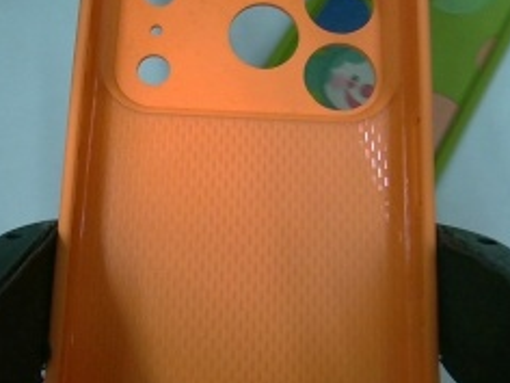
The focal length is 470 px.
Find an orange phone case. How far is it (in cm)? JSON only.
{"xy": [243, 317], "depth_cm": 8.5}
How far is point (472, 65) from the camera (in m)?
0.174
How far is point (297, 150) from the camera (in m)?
0.093
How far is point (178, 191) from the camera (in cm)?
9.1
